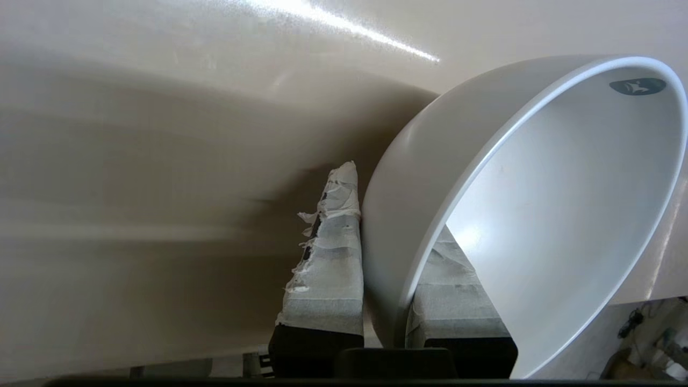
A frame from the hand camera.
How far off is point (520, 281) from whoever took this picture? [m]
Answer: About 0.151 m from the camera.
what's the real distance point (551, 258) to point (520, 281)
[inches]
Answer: I get 0.7 in.
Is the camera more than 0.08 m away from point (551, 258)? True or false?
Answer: true
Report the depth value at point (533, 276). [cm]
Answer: 14.9 cm, roughly.
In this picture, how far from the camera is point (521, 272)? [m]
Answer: Roughly 0.152 m.
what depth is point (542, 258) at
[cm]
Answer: That's 15.1 cm.
